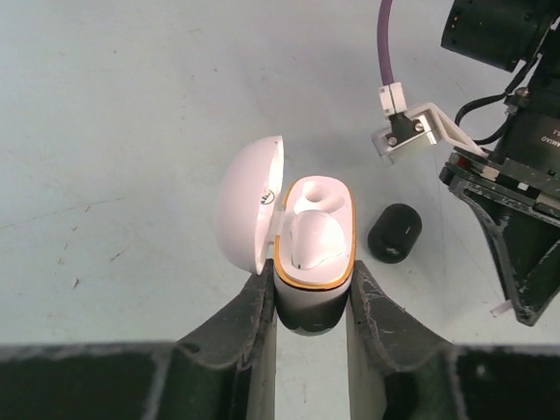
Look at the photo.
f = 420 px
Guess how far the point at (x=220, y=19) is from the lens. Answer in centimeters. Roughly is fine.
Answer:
About 52cm.
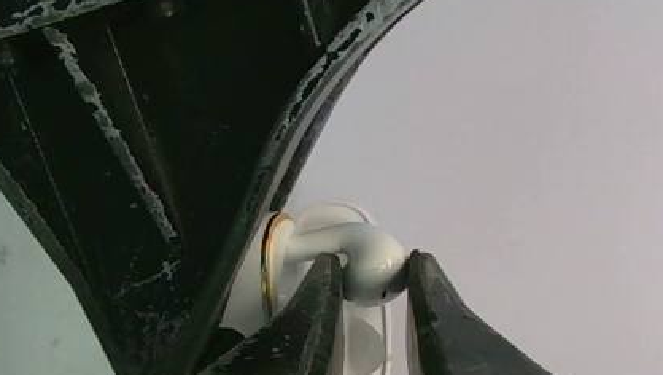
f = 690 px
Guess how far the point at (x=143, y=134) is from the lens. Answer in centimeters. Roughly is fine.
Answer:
About 12cm.
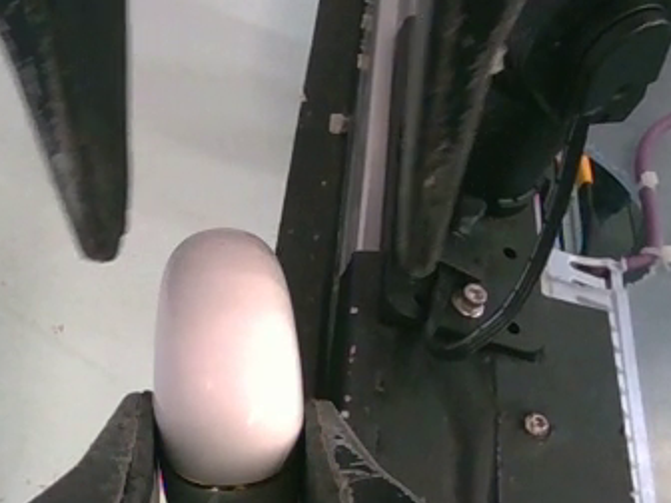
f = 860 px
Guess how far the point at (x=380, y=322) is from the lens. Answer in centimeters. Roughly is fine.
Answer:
About 34cm.
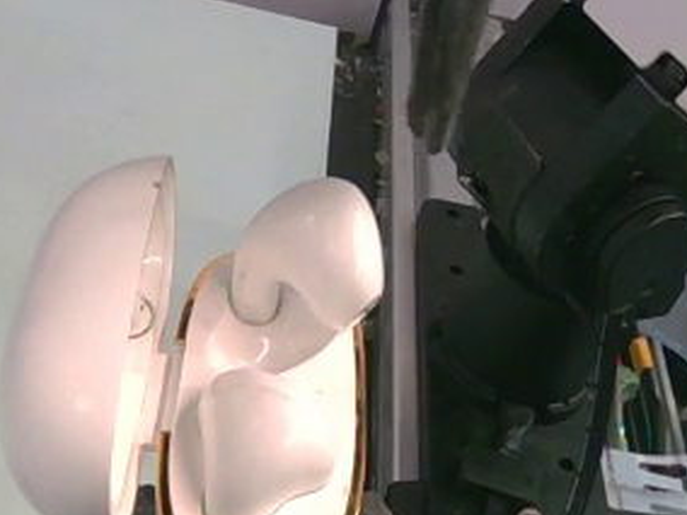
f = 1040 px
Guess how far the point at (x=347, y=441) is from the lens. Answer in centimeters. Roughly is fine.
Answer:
About 11cm.
